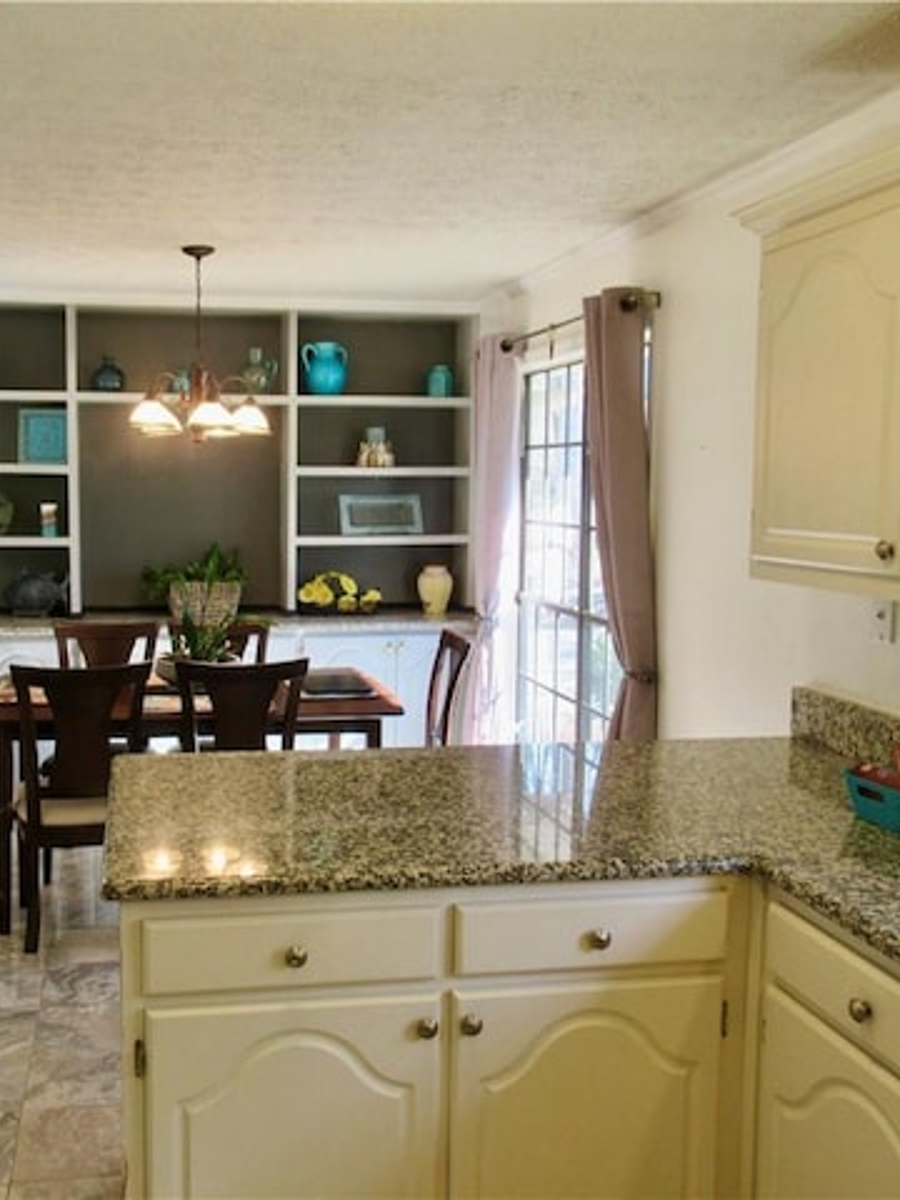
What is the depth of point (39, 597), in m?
5.359
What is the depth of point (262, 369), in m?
5.521
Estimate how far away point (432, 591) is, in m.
5.645
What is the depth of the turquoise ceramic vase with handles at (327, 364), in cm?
553.5
